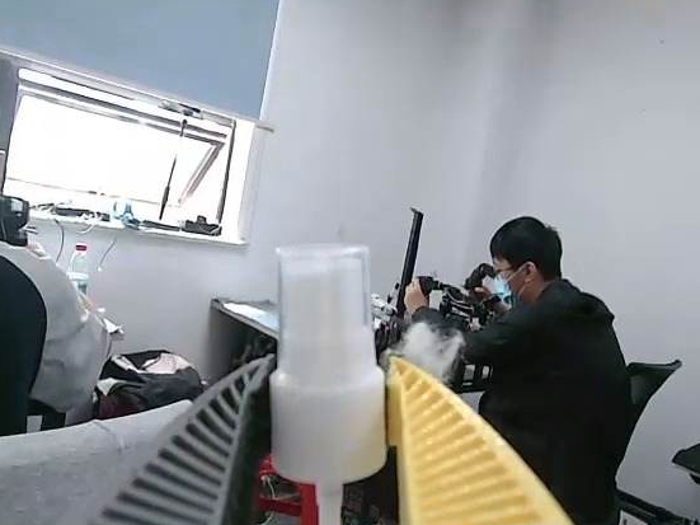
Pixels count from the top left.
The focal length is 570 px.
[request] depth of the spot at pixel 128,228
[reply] The spot at pixel 128,228 lies at roughly 2.413 metres from the camera.
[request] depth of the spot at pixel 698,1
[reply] The spot at pixel 698,1 lies at roughly 2.506 metres from the camera.
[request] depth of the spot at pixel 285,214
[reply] The spot at pixel 285,214 lies at roughly 2.807 metres from the camera.
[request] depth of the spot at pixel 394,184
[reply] The spot at pixel 394,184 lies at roughly 3.147 metres from the camera.
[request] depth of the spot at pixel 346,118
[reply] The spot at pixel 346,118 lies at roughly 2.921 metres from the camera.
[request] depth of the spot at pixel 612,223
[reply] The spot at pixel 612,223 lies at roughly 2.745 metres from the camera.
